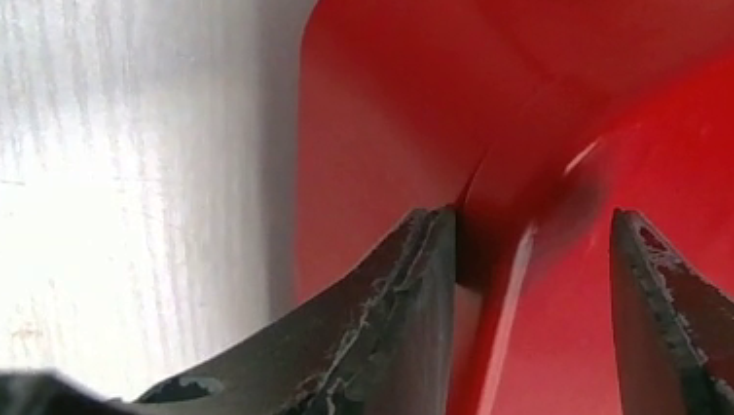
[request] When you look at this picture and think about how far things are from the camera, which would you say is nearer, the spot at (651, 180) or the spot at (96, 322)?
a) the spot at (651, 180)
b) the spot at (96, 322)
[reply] a) the spot at (651, 180)
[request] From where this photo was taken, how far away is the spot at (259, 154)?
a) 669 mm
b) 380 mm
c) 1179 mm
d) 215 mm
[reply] d) 215 mm
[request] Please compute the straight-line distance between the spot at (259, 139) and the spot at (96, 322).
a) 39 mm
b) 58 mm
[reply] b) 58 mm
